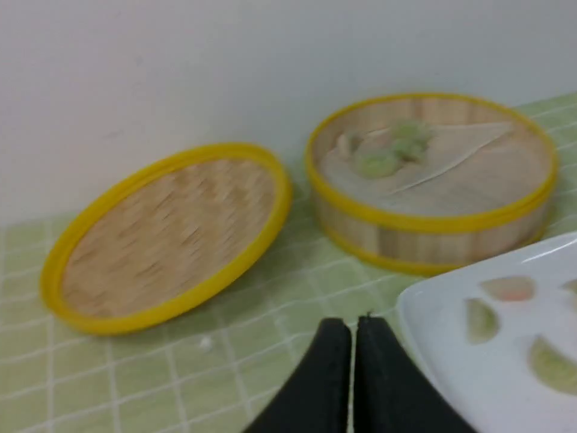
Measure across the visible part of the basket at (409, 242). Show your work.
Real size ≈ 23.2 cm
Edges: (311, 184), (554, 184)
Size in the image = 554 - 311 = 243 px
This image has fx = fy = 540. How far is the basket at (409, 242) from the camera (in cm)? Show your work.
Distance from the camera = focal length * real size / size in the image = 540 * 23.2 / 243 = 51.6 cm
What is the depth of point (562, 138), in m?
0.70
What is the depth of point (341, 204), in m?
0.51
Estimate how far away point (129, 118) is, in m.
0.59
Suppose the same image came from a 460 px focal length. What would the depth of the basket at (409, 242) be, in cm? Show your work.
Distance from the camera = focal length * real size / size in the image = 460 * 23.2 / 243 = 43.9 cm
